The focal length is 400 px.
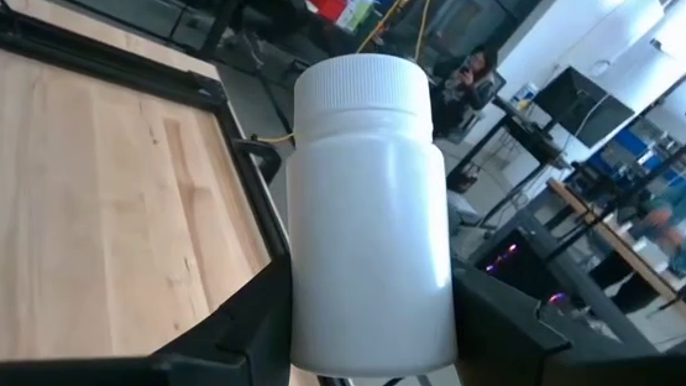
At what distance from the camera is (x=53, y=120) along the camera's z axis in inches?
17.11

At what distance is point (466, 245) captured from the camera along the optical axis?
3089 millimetres

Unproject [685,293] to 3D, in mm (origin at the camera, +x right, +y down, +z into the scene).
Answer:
(1855, 548, 2175)

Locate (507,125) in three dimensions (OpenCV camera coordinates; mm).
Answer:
(1293, -528, 3193)

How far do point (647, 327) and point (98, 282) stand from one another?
9.541 ft

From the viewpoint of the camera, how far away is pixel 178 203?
45.5cm

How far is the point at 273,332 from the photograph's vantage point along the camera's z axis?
2.97 inches

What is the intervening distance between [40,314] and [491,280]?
0.331m

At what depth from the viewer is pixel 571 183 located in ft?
9.929

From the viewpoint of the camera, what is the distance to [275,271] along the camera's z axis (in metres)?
0.094

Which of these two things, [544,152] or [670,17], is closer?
[544,152]

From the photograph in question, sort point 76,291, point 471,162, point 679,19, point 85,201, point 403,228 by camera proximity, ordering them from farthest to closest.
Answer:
1. point 679,19
2. point 471,162
3. point 85,201
4. point 76,291
5. point 403,228

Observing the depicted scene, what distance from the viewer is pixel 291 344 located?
8.9 centimetres

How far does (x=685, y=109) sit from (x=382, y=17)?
3141mm

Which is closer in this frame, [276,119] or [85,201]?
[85,201]

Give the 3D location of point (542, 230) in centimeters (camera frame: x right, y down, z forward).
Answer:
(136.9, 26.2, 277.3)

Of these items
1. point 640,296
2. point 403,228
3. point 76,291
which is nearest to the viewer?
point 403,228

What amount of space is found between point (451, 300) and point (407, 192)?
0.086 ft

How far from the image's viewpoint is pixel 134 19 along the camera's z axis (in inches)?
99.18

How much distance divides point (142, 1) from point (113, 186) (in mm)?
2965

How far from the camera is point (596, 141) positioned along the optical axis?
285.9cm

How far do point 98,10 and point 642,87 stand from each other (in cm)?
467.7

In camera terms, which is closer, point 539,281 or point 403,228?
point 403,228
